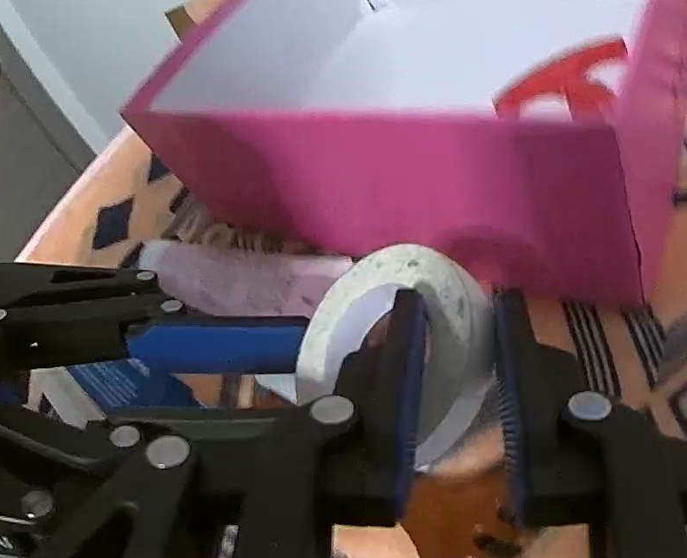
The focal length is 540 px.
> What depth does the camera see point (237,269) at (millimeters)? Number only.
292
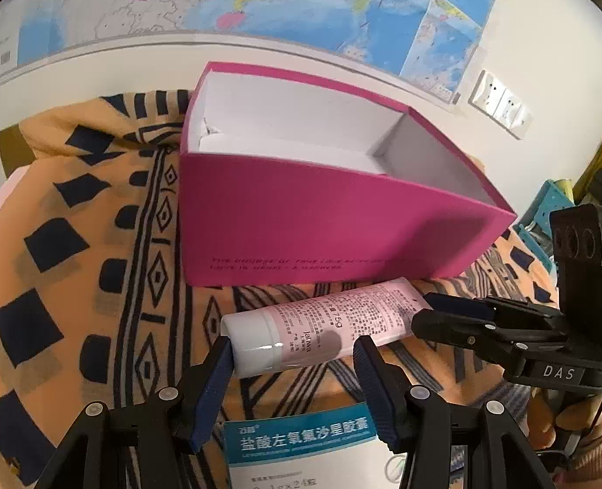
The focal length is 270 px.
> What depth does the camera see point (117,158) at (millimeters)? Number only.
262
